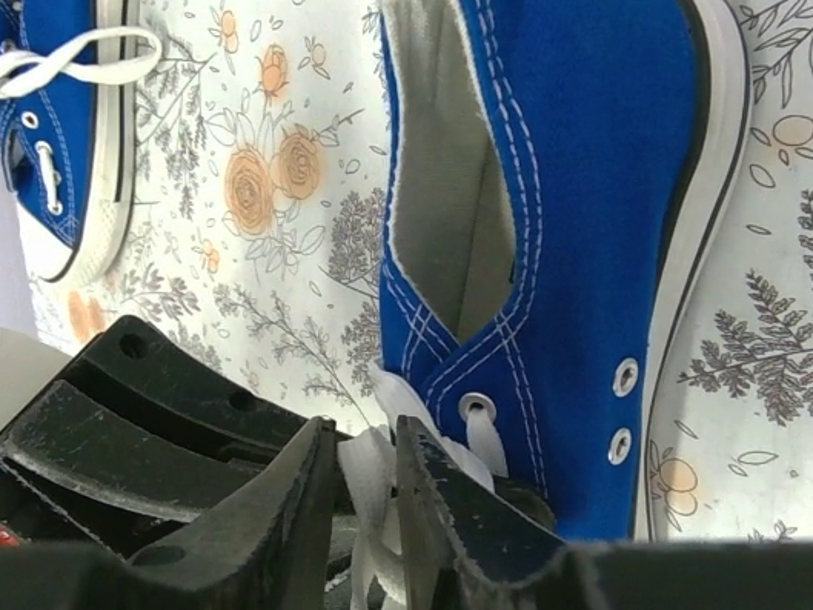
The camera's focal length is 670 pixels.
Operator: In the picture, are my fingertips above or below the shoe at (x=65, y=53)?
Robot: Below
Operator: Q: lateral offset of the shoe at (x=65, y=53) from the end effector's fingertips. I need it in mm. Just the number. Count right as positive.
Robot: -147
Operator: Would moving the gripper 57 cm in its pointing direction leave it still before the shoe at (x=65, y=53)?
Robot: No
